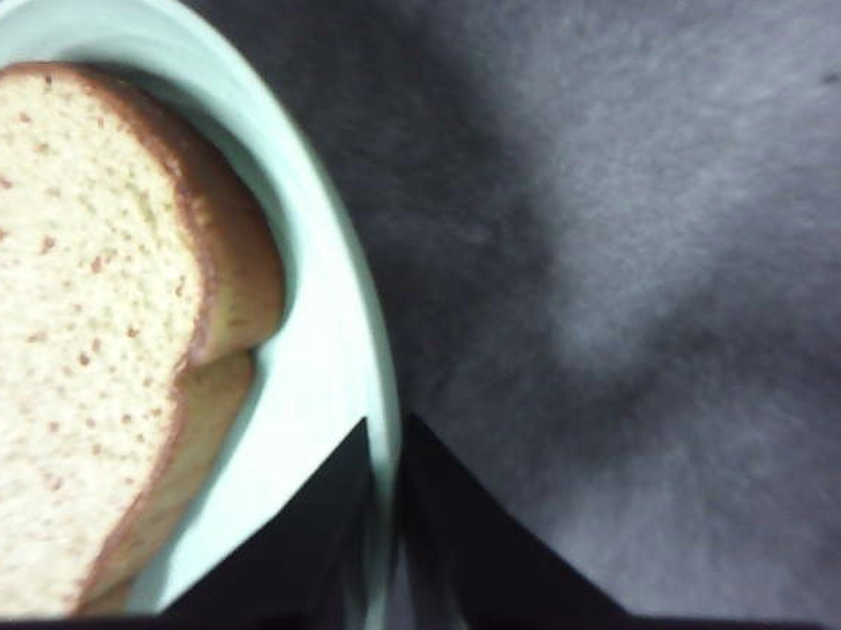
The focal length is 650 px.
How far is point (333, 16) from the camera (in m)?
0.157
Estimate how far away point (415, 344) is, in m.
0.144
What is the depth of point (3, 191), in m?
0.160
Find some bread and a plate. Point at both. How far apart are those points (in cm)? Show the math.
Bread: at (99, 265), depth ≈ 14.7 cm
Plate: at (325, 367), depth ≈ 14.2 cm
Offset in the image plane ≈ 5.5 cm
Depth offset = 14.7 − 14.2 = 0.5 cm
Distance = √(offset in the image plane² + depth offset²) = √(5.5² + 0.5²) = 5.5 cm
